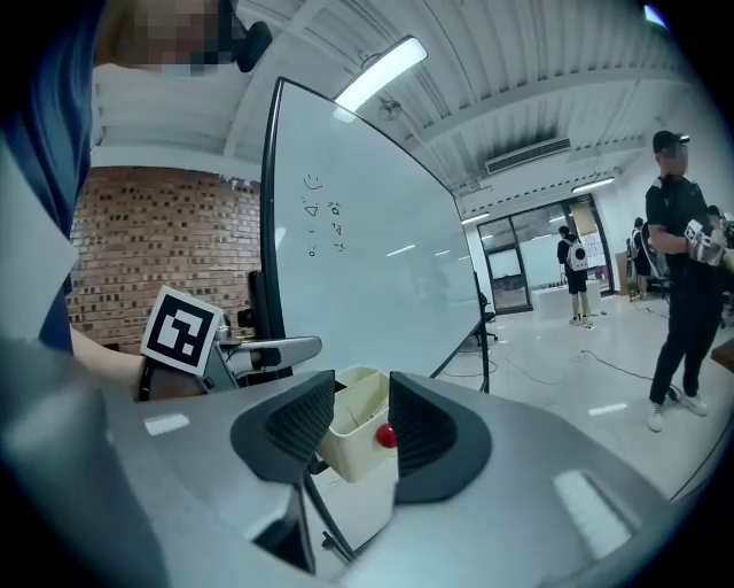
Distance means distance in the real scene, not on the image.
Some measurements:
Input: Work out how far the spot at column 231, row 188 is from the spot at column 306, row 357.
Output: Around 169.3 cm.
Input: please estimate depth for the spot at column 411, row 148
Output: Around 154.7 cm.
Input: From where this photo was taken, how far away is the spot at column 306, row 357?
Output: Around 19.5 cm.
